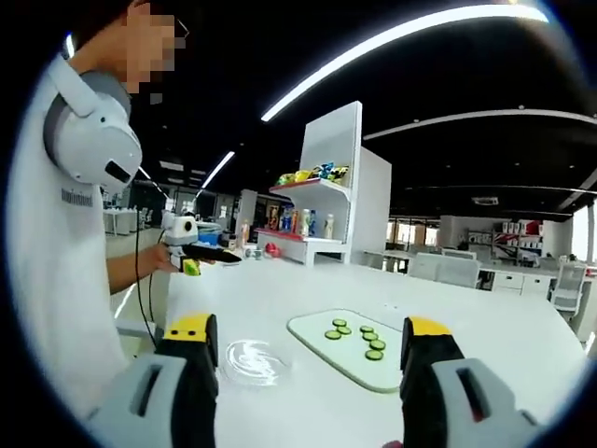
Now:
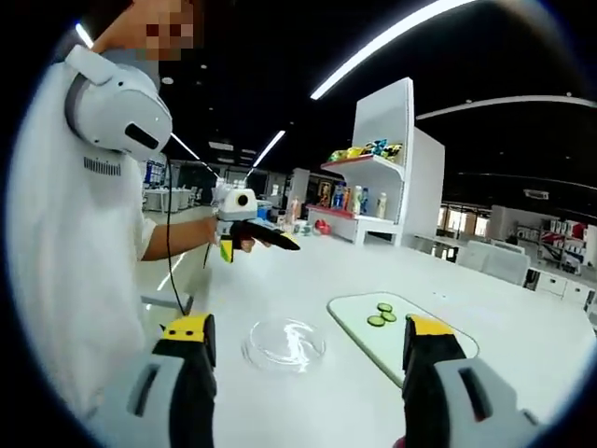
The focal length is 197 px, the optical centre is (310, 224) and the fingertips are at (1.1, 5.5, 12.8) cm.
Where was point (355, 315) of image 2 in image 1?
[314, 331]
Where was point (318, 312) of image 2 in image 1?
[279, 331]
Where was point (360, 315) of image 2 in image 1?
[318, 331]
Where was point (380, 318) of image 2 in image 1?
[336, 332]
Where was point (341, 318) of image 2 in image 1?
[301, 335]
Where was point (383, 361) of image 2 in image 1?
[349, 371]
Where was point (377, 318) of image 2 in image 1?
[333, 332]
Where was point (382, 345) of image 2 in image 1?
[343, 356]
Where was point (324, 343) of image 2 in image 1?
[290, 358]
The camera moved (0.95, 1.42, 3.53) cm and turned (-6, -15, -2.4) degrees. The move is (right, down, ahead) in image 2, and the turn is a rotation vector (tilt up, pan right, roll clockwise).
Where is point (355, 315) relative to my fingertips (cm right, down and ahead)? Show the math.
In image 1: (314, 331)
Lens distortion: too large to triangulate
Depth ~ 32.9 cm
Right of the camera ~ 8.3 cm
Down from the camera ~ 16.7 cm
From the fingertips = (right, down, depth) - fingertips = (8.3, 16.7, 32.9) - (1.1, 5.5, 12.8) = (7.2, 11.2, 20.1) cm
Between the fingers? no
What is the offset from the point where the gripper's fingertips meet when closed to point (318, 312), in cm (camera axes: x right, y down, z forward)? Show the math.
In image 1: (279, 331)
Lens distortion: too large to triangulate
Depth ~ 33.8 cm
Right of the camera ~ 1.4 cm
Down from the camera ~ 16.2 cm
From the fingertips = (right, down, depth) - fingertips = (1.4, 16.2, 33.8) - (1.1, 5.5, 12.8) = (0.3, 10.7, 21.0) cm
Between the fingers? no
